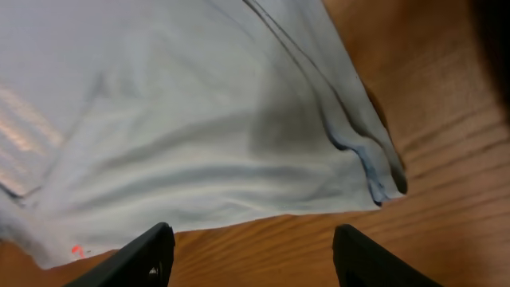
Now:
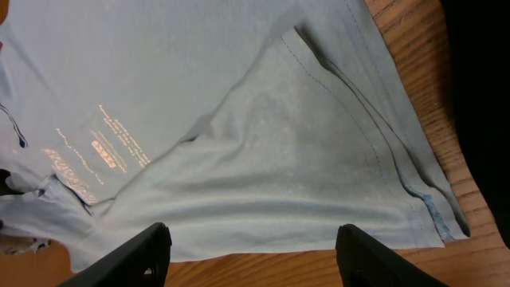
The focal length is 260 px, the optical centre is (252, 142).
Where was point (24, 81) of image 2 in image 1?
out of view
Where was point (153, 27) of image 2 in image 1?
out of view
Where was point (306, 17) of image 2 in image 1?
out of view
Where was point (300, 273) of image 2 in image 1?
[280, 253]
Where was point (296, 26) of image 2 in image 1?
out of view
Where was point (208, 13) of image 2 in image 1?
out of view
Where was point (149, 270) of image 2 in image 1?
on the gripper
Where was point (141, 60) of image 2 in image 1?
out of view
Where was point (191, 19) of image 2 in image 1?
out of view
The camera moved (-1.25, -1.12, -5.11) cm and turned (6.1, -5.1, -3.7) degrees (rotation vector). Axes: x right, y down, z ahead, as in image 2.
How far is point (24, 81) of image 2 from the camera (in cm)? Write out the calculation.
Match in image 1: out of view, so can't triangulate
Estimated depth ≈ 33.1 cm
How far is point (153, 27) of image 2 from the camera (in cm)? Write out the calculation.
Match in image 1: out of view, so can't triangulate
Estimated depth ≈ 20.0 cm
